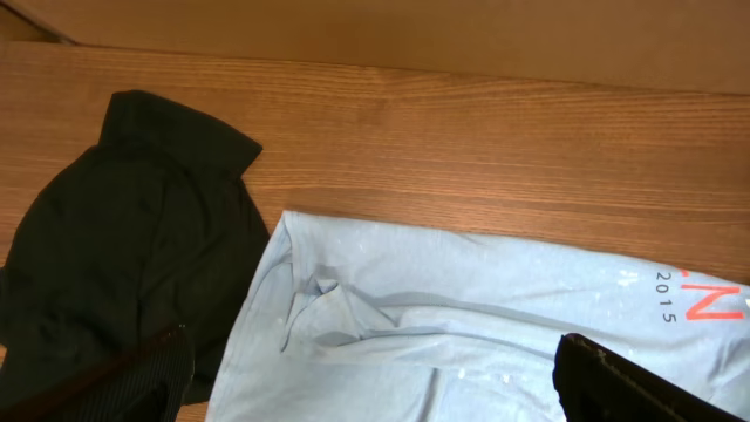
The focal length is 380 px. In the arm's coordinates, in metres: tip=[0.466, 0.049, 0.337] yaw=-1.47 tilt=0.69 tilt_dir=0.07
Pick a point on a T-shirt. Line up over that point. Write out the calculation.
T-shirt: at (402, 324)
Where the gripper would land: (367, 312)
Gap right in the image ≈ 0.040 m
Gap up in the image ≈ -0.012 m
Image right, in the arm's axes = (cos(yaw), sin(yaw)) = (cos(-1.47), sin(-1.47)) = (0.101, -0.995)
Image up, in the arm's axes = (-sin(yaw), cos(yaw)) = (0.995, 0.101)
Move = gap right · image right + gap up · image up = 0.040 · (0.101, -0.995) + (-0.012) · (0.995, 0.101) = (-0.008, -0.041) m
Target = tip + move = (0.466, 0.049) + (-0.008, -0.041) = (0.458, 0.008) m
Length of the move = √((-0.008)² + (-0.041)²) = 0.042 m
Lined up already (within 0.02 m)? 0.042 ≥ 0.02, so no
